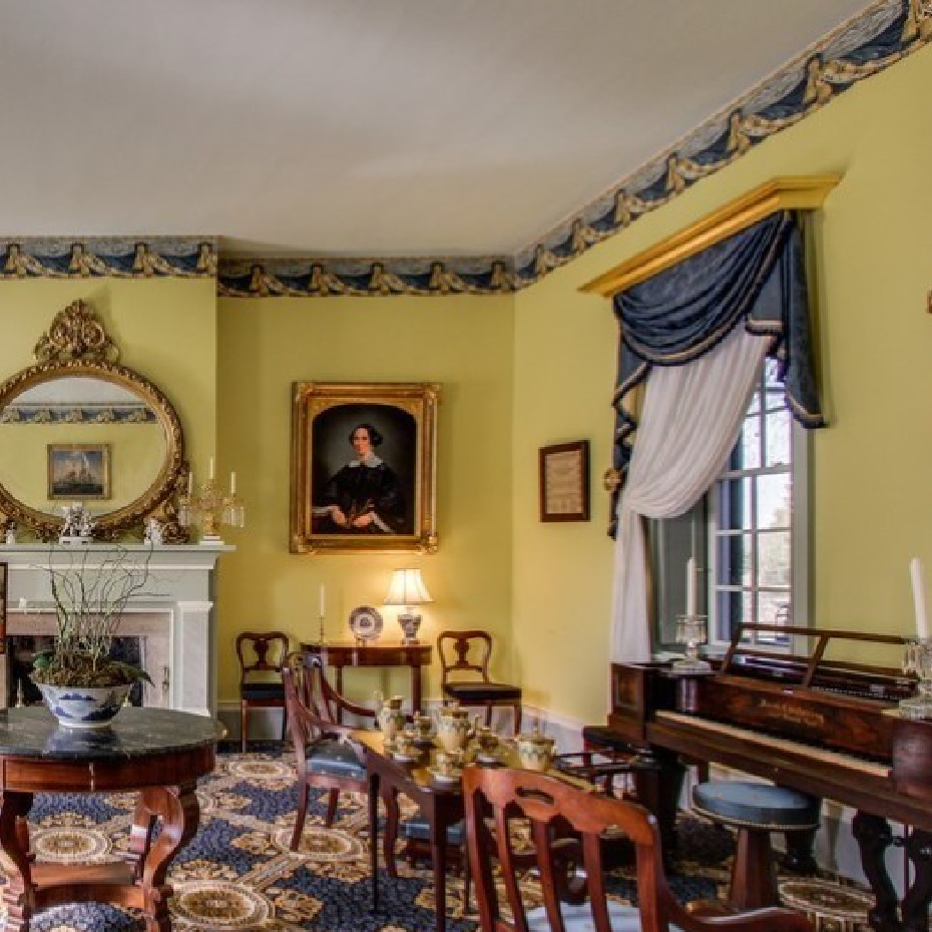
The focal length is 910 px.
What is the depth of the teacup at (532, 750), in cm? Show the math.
Endpoints: (515, 751), (554, 751)
True size ≈ 13.6 cm
Size in the image = 554 - 515 = 39 px
Depth = focal length · true size / size in the image = 910 · 13.6 / 39 = 317.3 cm
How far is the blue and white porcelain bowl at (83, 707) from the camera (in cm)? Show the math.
Endpoints: (37, 686), (130, 687)
True size ≈ 33.6 cm
Size in the image = √((130 - 37)² + (687 - 686)²) = 93 px
Depth = focal length · true size / size in the image = 910 · 33.6 / 93 = 328.8 cm
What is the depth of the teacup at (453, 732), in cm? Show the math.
Endpoints: (453, 711), (453, 753)
True size ≈ 15.9 cm
Size in the image = 753 - 711 = 42 px
Depth = focal length · true size / size in the image = 910 · 15.9 / 42 = 344.5 cm
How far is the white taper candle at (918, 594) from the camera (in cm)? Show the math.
Endpoints: (915, 558), (923, 641)
True size ≈ 26.7 cm
Size in the image = √((923 - 915)² + (641 - 558)²) = 83 px
Depth = focal length · true size / size in the image = 910 · 26.7 / 83 = 292.7 cm
